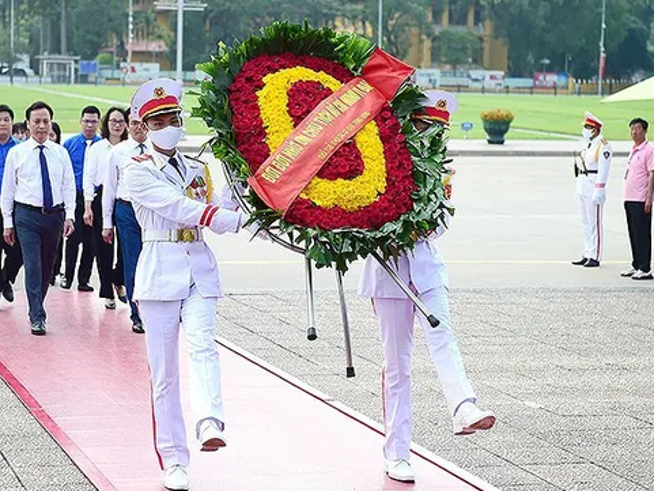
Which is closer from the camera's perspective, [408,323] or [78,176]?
[408,323]

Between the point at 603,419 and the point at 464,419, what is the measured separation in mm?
2302

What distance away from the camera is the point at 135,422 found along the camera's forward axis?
8800 mm

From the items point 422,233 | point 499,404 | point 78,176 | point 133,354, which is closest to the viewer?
point 422,233

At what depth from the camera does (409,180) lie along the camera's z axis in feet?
23.8

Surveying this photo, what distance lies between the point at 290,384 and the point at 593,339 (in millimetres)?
3387

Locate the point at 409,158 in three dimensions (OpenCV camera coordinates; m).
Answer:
(0.42, -0.45, 7.31)

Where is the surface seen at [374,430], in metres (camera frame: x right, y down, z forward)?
(0.29, 1.12, 8.64)

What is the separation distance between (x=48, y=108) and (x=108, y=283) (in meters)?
1.88

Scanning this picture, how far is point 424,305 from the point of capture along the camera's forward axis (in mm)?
7327

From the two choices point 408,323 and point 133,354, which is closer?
point 408,323

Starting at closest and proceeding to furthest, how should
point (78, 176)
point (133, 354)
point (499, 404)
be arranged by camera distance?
point (499, 404) < point (133, 354) < point (78, 176)

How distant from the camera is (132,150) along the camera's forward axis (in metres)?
11.9

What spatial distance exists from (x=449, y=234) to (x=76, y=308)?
28.2ft

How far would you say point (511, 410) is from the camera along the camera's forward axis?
9.37 metres

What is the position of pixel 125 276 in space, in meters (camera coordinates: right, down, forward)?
(-1.68, 0.26, 11.87)

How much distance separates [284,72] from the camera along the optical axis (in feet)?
24.2

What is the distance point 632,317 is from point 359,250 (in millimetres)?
7235

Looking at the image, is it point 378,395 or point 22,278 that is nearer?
point 378,395

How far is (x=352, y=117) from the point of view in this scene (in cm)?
721

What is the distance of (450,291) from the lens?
1503 cm

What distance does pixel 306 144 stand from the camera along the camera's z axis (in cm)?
713

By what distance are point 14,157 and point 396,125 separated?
597 cm
